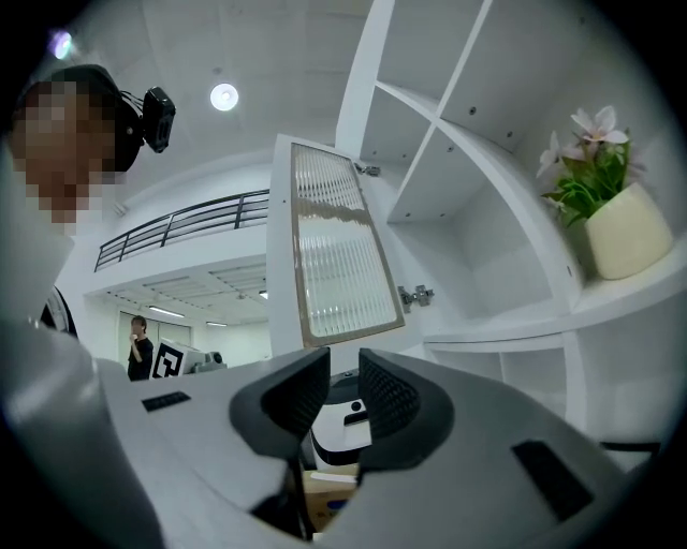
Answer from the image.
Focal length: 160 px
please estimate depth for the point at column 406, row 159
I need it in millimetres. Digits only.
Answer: 555
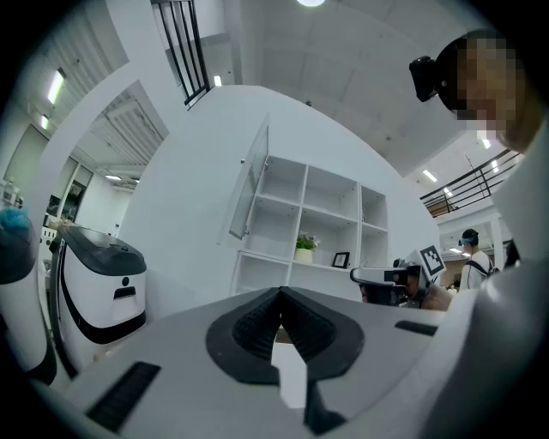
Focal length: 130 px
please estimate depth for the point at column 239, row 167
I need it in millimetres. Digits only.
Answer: 1058
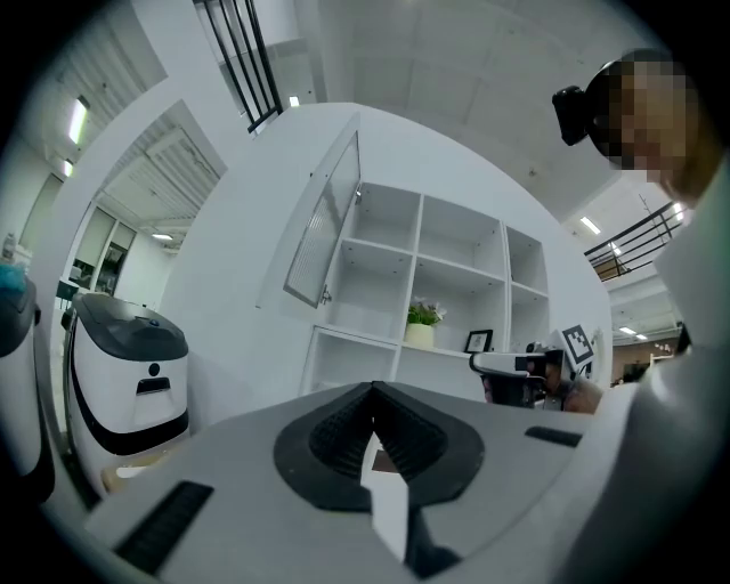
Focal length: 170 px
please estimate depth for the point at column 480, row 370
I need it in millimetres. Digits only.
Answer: 200
